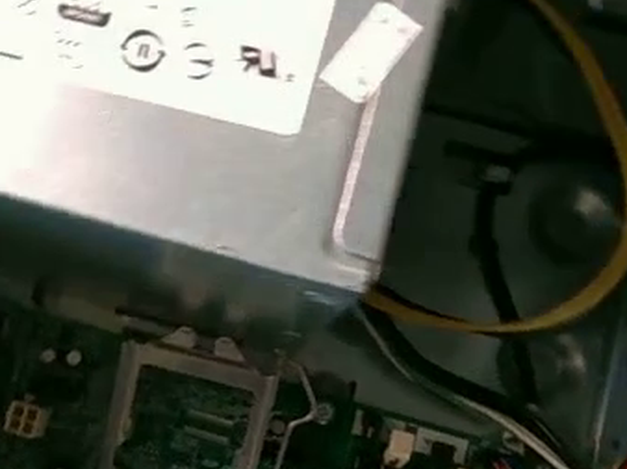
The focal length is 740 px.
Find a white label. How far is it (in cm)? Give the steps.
Position in the image: (388, 32)
Opposite edges: (341, 92), (401, 12)
Apparent size = √((401 - 341)² + (92 - 12)²) = 100 px
Real size ≈ 1.5 cm
Depth = focal length · real size / apparent size = 740 · 1.5 / 100 = 11.1 cm
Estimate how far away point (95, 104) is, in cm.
10.8
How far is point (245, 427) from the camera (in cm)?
24.0
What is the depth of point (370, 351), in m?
0.253
